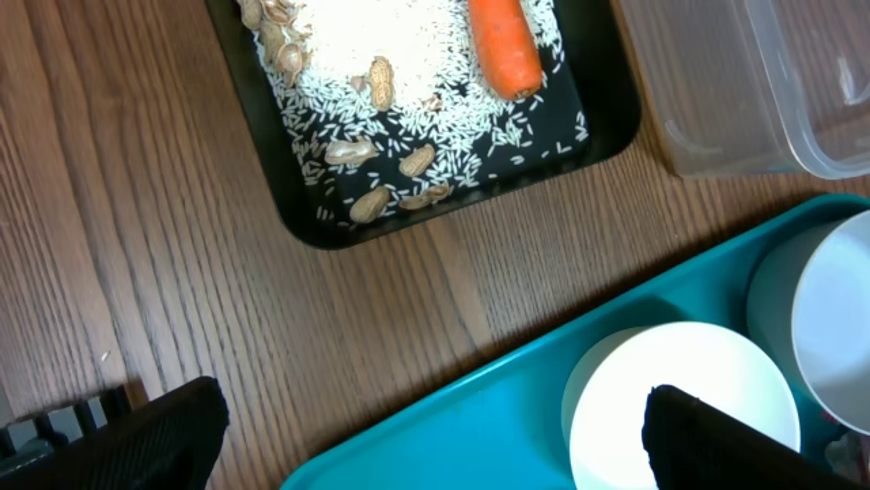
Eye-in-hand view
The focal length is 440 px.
the white bowl seen at (693, 355) approach depth from the jaw tips (cm)	10.4
the carrot in-plane gripper correction (cm; count left and up as positive)	[-3.7, +5.9]
distance, fingertips to the black tray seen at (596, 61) (cm)	21.6
jaw tips to the carrot forward along the tool axis (cm)	17.3
